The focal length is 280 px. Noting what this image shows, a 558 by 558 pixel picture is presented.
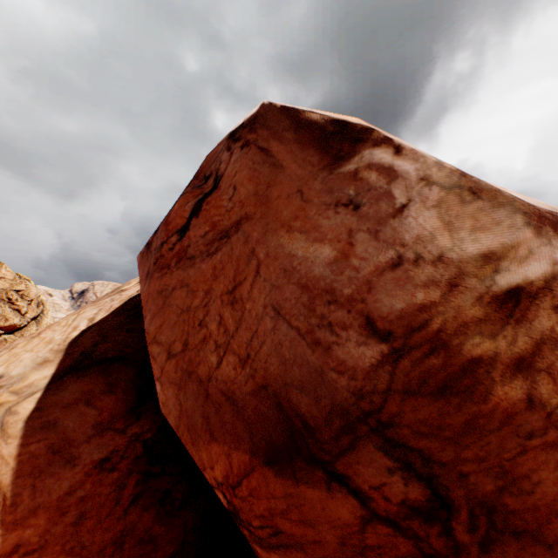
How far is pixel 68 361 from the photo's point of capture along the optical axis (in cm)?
843

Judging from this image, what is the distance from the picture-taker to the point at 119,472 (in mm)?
7469

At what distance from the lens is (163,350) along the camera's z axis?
6.92 m

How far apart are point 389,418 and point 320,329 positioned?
1.47 metres

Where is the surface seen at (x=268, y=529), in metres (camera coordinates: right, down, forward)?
(-0.18, 4.51, 5.02)

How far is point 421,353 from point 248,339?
114 inches

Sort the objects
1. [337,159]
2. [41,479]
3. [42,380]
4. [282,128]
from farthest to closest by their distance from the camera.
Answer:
[42,380] > [41,479] > [282,128] > [337,159]

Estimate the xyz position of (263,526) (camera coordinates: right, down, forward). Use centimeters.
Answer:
(-28, 446, 503)

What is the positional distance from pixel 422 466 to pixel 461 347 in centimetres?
167

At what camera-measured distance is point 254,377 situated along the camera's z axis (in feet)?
16.6

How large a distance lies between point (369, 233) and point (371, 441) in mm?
3000

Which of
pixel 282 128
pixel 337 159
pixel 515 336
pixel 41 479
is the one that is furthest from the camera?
pixel 41 479

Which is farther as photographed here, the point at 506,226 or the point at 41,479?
the point at 41,479

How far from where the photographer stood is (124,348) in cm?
880

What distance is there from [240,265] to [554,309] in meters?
4.93

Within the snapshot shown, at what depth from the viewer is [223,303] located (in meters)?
6.04

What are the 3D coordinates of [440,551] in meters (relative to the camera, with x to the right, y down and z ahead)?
(2.19, 3.69, 3.78)

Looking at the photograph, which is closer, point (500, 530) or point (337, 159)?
point (500, 530)

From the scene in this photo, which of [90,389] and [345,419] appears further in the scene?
[90,389]

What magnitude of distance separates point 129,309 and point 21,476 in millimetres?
5133

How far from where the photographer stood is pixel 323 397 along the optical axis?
409 centimetres

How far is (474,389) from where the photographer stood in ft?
11.5

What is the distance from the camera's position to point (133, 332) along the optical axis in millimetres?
9258
